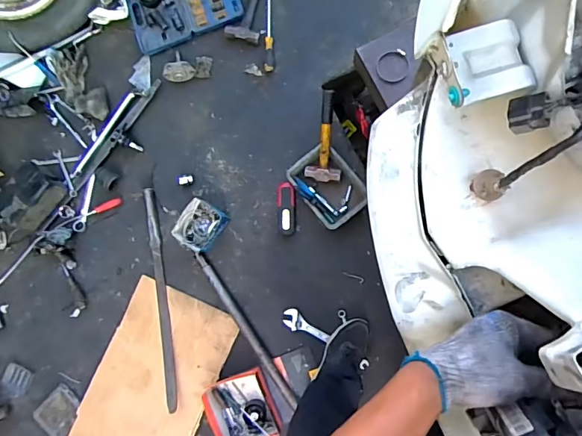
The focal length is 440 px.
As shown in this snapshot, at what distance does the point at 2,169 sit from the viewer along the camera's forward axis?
1.534 meters

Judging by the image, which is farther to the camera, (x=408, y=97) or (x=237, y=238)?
(x=237, y=238)

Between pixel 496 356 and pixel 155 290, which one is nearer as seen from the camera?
pixel 496 356

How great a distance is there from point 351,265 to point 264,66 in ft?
2.418

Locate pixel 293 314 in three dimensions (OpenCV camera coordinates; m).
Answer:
(0.009, 0.318, 1.451)

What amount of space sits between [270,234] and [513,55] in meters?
1.132

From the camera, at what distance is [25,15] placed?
1.477 meters

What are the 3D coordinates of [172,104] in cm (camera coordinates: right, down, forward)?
(-41.0, -39.4, 152.8)

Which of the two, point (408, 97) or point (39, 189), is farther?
point (39, 189)

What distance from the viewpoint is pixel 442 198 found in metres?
0.575

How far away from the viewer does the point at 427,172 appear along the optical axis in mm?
584

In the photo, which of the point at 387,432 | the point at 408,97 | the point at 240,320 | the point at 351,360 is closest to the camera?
the point at 387,432

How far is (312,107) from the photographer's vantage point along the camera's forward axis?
152.5 cm

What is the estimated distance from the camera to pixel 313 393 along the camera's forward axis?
49.66 inches

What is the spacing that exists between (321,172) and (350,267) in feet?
1.066

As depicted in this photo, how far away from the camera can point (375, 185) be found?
635mm

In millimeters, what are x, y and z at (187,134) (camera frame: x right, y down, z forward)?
(-360, -292, 1534)

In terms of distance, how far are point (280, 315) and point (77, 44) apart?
3.922 feet

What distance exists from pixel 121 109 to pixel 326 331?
1.039m

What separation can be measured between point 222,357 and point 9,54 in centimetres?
129.5

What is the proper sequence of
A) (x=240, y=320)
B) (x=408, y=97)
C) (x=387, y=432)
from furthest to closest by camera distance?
(x=240, y=320) > (x=408, y=97) > (x=387, y=432)

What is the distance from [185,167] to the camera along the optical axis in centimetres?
152.1

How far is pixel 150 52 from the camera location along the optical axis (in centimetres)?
155.3
